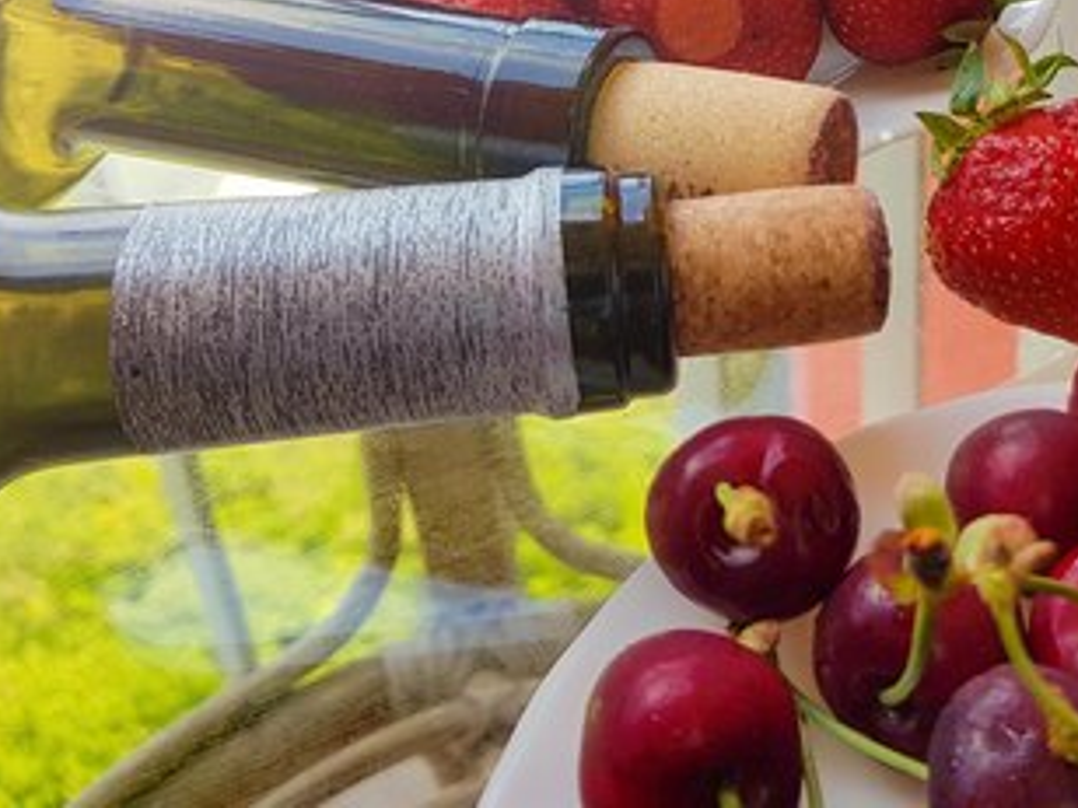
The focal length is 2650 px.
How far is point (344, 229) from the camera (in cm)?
28.9
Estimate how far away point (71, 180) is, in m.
0.413
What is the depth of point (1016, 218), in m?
0.374
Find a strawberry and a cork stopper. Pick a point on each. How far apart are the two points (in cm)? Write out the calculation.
Strawberry: pixel (1041, 204), depth ≈ 37.3 cm
Cork stopper: pixel (722, 131), depth ≈ 36.6 cm
Gap across the image ≈ 4.5 cm
Depth gap = 37.3 − 36.6 = 0.7 cm
Straight-line distance = √(gap across the image² + depth gap²) = √(4.5² + 0.7²) = 4.6 cm
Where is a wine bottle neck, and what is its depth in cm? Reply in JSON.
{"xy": [327, 78], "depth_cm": 37.0}
